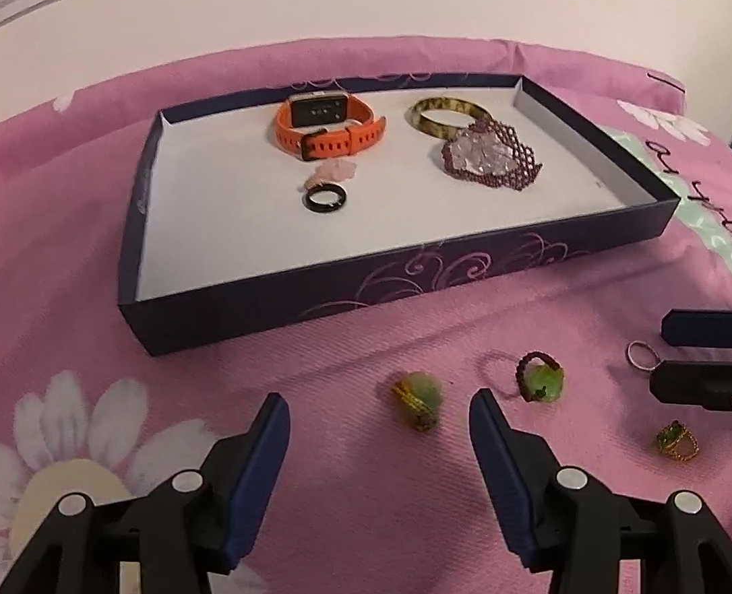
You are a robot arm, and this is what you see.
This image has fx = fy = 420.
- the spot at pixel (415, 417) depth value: 13.4 cm
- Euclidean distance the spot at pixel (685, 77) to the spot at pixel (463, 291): 63.3 cm
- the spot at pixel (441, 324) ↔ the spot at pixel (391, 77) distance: 20.9 cm
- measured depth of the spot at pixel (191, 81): 28.9 cm
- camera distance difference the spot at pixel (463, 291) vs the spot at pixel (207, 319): 3.4 cm
